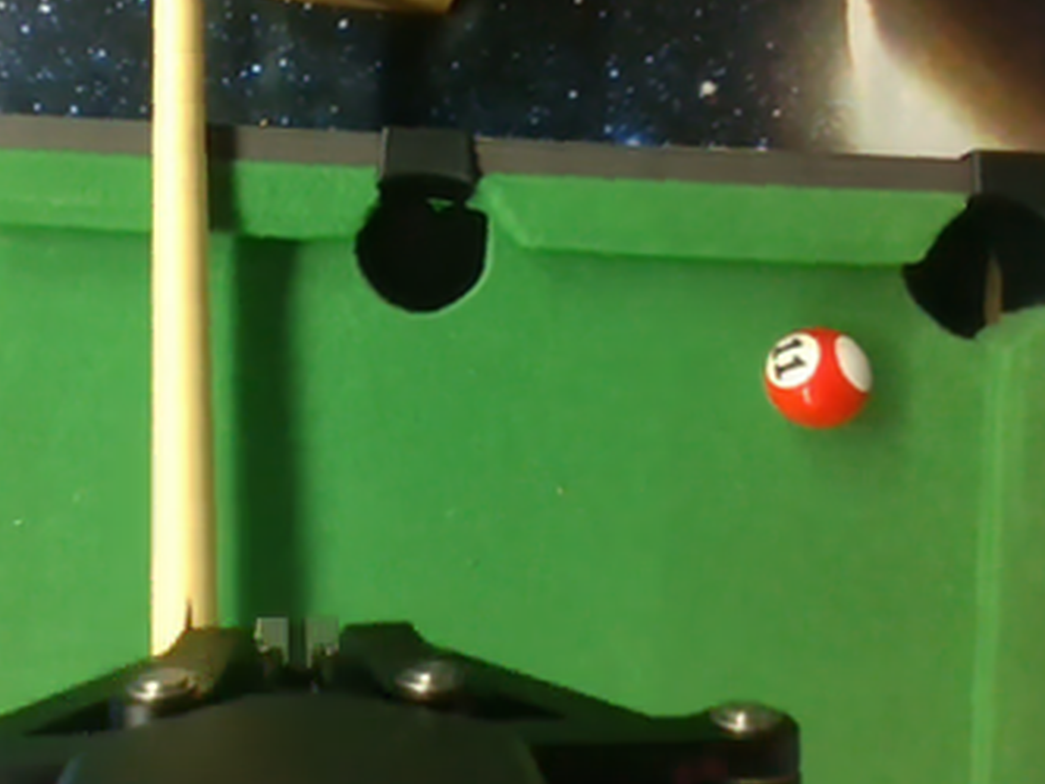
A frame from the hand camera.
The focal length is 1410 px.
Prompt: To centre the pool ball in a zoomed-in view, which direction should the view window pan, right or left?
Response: right

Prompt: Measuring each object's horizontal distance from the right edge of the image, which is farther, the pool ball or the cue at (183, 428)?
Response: the cue

